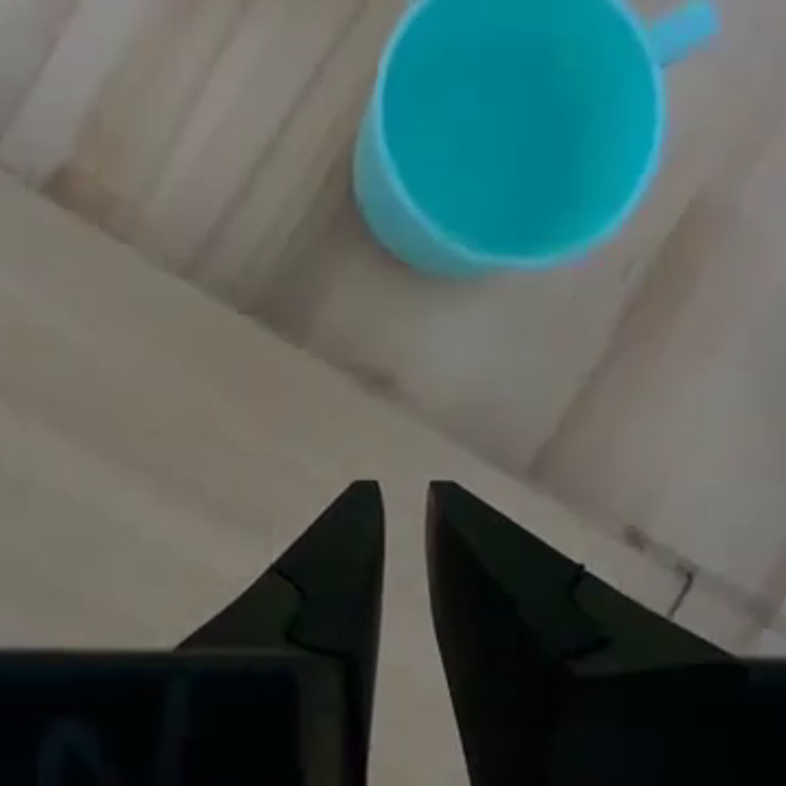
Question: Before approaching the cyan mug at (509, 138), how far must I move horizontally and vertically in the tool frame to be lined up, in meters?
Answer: Move the gripper 0.051 meters to the right and 0.058 meters up.

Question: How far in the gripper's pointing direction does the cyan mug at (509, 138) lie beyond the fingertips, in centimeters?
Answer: 19.0 centimeters along the approach axis.

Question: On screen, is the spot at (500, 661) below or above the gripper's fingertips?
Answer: The spot at (500, 661) appears below the gripper's fingertips in the photo.

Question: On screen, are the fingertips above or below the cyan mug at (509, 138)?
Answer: The fingertips appear below the cyan mug at (509, 138) in the camera image.

